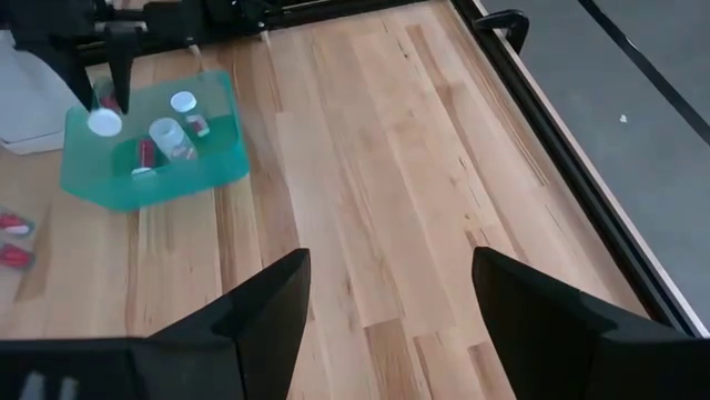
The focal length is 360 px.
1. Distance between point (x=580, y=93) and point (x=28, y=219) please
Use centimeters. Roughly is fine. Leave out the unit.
186
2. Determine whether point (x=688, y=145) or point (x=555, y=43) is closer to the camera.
point (x=688, y=145)
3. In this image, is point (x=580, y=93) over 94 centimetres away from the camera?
Yes.
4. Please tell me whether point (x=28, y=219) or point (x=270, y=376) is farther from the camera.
point (x=28, y=219)
